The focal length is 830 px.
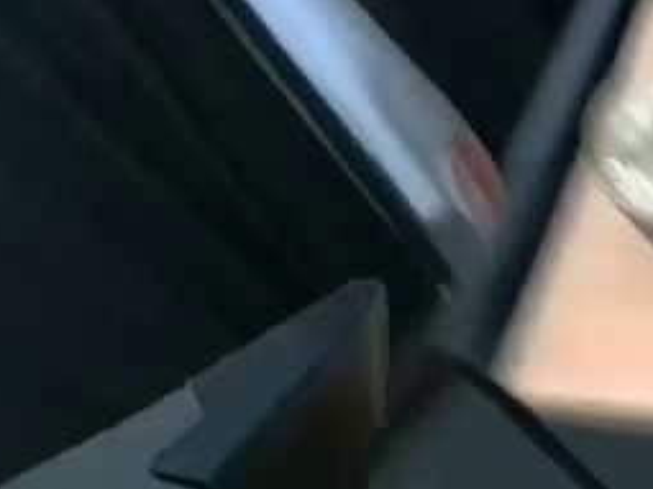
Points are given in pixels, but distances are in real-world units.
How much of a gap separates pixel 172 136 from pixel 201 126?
0.142ft

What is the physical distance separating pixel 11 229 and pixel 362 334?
114.7 centimetres

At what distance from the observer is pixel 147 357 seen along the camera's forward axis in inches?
51.40

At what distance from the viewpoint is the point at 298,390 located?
0.255 ft

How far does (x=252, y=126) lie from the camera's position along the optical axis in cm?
129.1

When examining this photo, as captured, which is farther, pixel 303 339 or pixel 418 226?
pixel 418 226

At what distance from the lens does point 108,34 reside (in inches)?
45.70

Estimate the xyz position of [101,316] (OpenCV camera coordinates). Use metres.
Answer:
(-0.304, 0.097, 1.255)

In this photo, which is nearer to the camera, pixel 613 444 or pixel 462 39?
pixel 613 444

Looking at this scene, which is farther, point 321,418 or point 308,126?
point 308,126

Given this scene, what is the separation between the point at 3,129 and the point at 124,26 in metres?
0.20

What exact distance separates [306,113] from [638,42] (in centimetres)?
102.2

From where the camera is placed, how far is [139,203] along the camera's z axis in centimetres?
124.0

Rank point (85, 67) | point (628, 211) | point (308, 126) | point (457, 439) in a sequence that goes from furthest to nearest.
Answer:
point (308, 126)
point (85, 67)
point (457, 439)
point (628, 211)

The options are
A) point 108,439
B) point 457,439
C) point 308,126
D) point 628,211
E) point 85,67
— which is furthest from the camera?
point 308,126

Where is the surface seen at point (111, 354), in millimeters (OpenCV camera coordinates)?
(-295, 153, 1279)

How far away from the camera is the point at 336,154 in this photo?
1.38 m

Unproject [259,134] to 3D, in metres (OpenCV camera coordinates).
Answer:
(-0.096, -0.169, 1.299)

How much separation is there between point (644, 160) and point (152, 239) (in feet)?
3.56

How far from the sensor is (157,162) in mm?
1236

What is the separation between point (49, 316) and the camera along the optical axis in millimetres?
1223

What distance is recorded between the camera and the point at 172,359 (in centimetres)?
132.7

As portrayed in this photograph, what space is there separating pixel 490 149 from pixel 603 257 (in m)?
1.18
